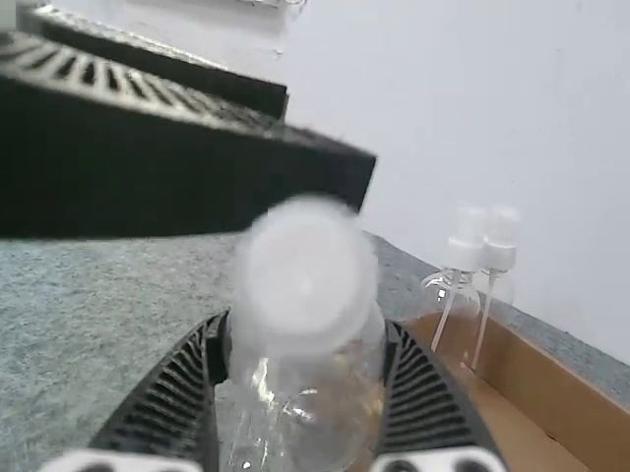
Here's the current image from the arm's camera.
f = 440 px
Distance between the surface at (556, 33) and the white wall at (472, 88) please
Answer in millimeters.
95

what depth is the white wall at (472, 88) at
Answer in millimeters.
501

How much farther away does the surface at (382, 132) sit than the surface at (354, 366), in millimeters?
480

